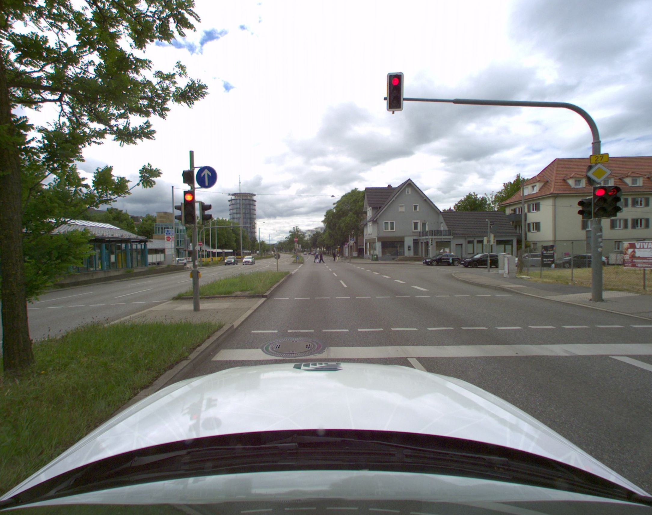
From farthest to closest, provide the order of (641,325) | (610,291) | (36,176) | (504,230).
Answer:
(504,230), (610,291), (641,325), (36,176)

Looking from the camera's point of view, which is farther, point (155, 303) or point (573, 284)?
point (573, 284)

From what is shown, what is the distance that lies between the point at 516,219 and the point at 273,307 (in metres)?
48.4

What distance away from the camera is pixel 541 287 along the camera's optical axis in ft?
36.9

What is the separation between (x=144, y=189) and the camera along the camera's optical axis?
3645 mm

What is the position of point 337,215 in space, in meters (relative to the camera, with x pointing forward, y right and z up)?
(61.91, 2.34, 8.73)

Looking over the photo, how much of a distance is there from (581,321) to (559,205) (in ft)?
143

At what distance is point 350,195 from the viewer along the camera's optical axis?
62399 millimetres

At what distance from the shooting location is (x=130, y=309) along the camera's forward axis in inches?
333

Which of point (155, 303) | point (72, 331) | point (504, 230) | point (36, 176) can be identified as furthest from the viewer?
point (504, 230)

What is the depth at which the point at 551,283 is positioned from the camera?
12.1 meters

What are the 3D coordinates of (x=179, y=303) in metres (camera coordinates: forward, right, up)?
(9.03, -4.66, -1.42)

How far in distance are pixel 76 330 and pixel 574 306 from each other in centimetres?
1158

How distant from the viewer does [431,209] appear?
145 feet

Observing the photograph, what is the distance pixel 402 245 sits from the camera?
150 ft

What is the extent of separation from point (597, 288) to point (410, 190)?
3555 cm

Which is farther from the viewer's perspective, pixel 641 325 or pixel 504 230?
pixel 504 230

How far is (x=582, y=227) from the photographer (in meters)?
41.0

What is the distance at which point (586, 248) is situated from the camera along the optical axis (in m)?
41.2

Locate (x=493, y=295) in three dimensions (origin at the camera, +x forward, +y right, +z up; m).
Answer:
(10.32, 5.72, -1.28)

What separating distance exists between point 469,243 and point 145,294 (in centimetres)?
4434

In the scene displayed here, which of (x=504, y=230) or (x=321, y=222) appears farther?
(x=321, y=222)

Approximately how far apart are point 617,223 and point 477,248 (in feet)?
62.6
